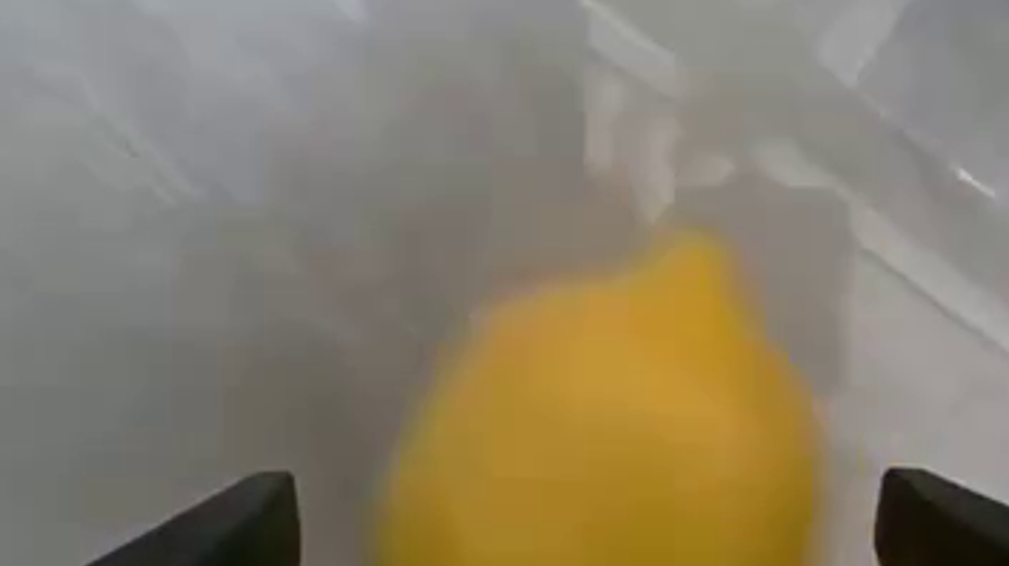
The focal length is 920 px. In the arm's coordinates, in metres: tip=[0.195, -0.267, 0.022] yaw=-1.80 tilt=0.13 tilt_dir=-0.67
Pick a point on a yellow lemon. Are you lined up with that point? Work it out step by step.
Yellow lemon: at (595, 524)
Where the gripper would land: (584, 506)
Error right in the image ≈ 0.001 m
Error up in the image ≈ -0.002 m
Image right, in the arm's axes = (cos(yaw), sin(yaw)) = (cos(-1.80), sin(-1.80)) = (-0.227, -0.974)
Image up, in the arm's axes = (-sin(yaw), cos(yaw)) = (0.974, -0.227)
Move = error right · image right + error up · image up = 0.001 · (-0.227, -0.974) + (-0.002) · (0.974, -0.227) = (-0.002, -0.001) m
New position = tip + move = (0.195, -0.267) + (-0.002, -0.001) = (0.193, -0.268) m
Distance to move = √((-0.002)² + (-0.001)²) = 0.002 m
Lined up (within 0.02 m)? 0.002 < 0.02, so yes
